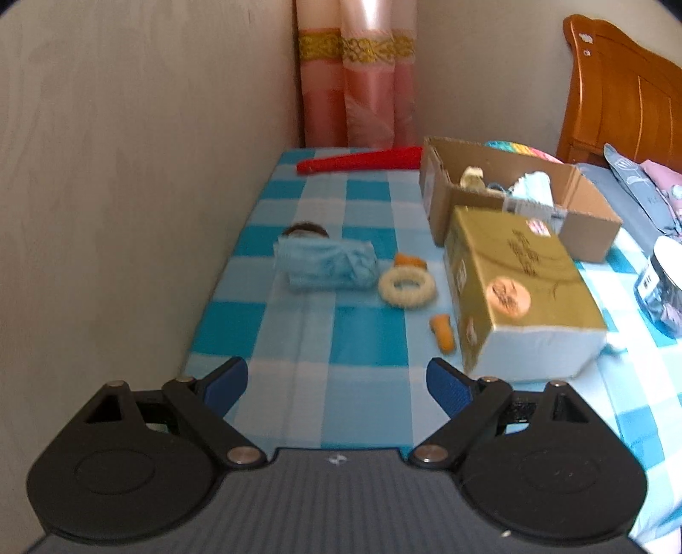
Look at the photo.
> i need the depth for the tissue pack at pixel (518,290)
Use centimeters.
~17.6 centimeters
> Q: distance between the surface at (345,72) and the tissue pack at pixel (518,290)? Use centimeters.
~52.6 centimeters
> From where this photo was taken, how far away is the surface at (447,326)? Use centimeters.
~22.4 centimeters
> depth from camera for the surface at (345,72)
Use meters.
~0.499 meters
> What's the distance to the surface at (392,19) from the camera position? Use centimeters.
~44.6 centimeters
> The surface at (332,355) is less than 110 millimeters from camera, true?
No
